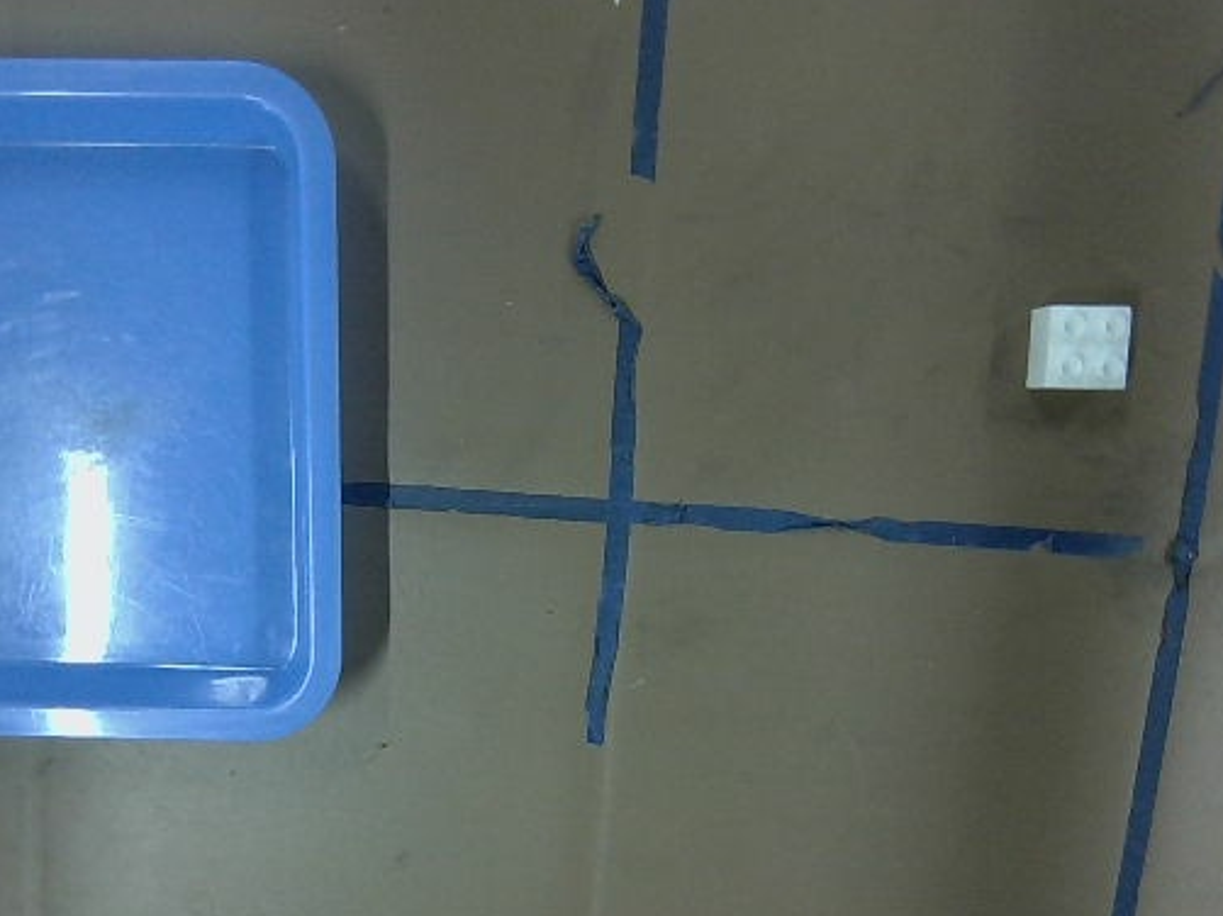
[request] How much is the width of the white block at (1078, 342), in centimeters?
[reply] 3.6cm.
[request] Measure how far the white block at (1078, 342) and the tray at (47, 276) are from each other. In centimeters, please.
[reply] 41.4cm.
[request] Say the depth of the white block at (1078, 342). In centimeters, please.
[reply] 44.1cm.
